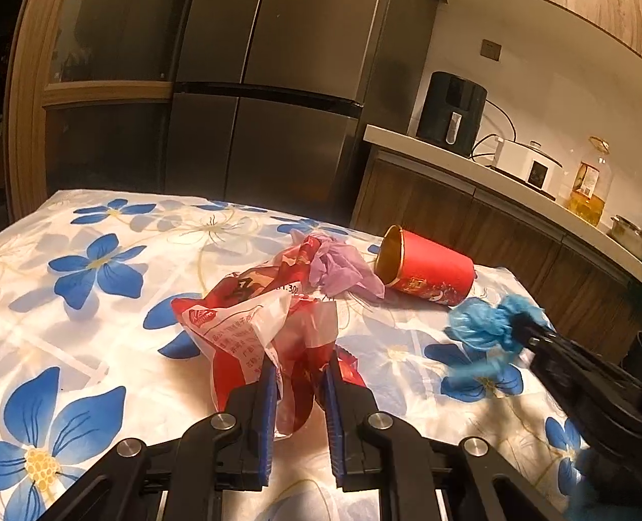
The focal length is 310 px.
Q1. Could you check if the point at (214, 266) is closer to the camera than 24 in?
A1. yes

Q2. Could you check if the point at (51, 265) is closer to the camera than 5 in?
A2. no

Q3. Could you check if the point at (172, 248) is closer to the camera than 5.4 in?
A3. no

